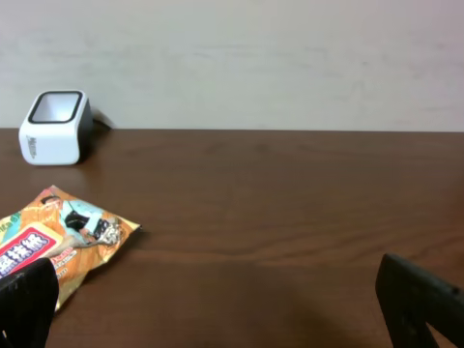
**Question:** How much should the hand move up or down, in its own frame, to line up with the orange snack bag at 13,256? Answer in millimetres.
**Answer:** The up/down offset of the orange snack bag at 13,256 from the tool axis, in the tool frame, is 111 mm down.

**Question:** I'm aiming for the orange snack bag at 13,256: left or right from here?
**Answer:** That's left.

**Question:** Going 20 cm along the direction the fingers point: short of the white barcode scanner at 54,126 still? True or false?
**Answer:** true

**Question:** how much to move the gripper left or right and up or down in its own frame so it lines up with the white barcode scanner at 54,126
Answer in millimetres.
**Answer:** The gripper should go 234 mm left and 56 mm down.

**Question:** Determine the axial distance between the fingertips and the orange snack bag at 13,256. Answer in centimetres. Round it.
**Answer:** Approx. 15 cm.

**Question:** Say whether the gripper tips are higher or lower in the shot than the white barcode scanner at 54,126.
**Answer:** In the shot, the gripper tips appear lower than the white barcode scanner at 54,126.

